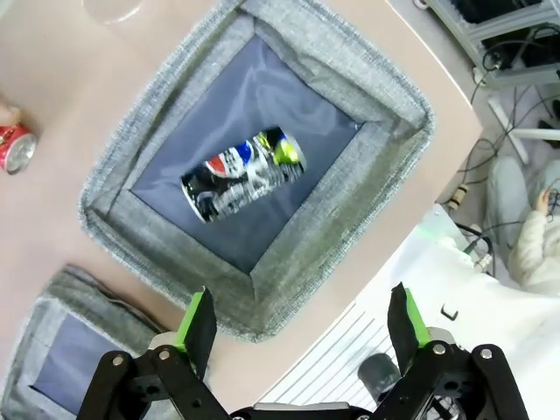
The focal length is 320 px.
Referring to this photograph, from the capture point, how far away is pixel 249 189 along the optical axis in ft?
0.963

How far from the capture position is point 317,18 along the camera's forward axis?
9.57 inches

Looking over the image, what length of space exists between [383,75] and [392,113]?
0.175ft

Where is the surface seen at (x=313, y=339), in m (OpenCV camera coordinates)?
(0.040, 0.163, 0.394)

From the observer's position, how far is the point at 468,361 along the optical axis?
3.40 inches

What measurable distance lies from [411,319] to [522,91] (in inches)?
78.61

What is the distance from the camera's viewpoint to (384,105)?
11.80 inches

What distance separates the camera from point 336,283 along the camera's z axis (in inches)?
15.06

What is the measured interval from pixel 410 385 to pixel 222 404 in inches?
15.85

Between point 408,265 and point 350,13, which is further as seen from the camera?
point 408,265

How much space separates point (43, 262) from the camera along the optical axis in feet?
0.982

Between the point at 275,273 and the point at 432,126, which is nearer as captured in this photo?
the point at 432,126

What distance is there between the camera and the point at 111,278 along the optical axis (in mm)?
322

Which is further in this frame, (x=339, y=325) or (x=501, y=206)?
(x=501, y=206)

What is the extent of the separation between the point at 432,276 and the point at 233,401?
364 millimetres

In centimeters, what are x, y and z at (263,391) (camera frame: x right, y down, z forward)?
(-2.7, 24.7, 39.6)

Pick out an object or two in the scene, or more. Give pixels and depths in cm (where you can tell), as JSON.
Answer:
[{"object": "clear cup", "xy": [115, 8]}, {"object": "basket", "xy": [376, 149], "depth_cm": 33.3}, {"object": "red can", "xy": [16, 147], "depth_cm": 23.5}]

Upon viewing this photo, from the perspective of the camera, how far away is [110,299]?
302 millimetres
